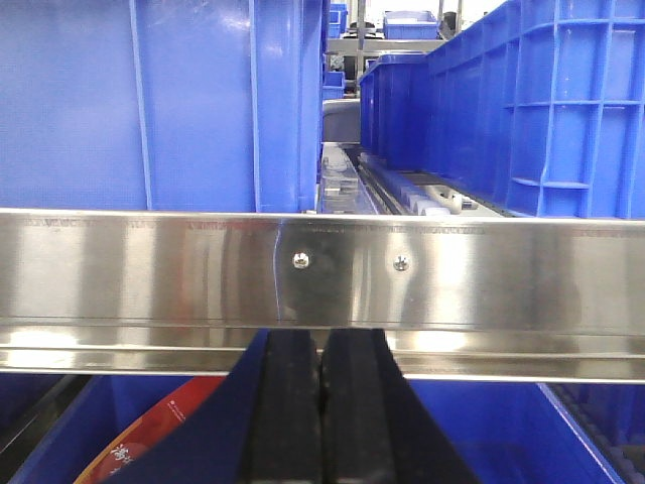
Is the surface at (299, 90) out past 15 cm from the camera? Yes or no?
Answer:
yes
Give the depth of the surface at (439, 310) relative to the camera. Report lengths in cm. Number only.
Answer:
29.3
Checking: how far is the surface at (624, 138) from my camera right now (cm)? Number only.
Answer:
31.5
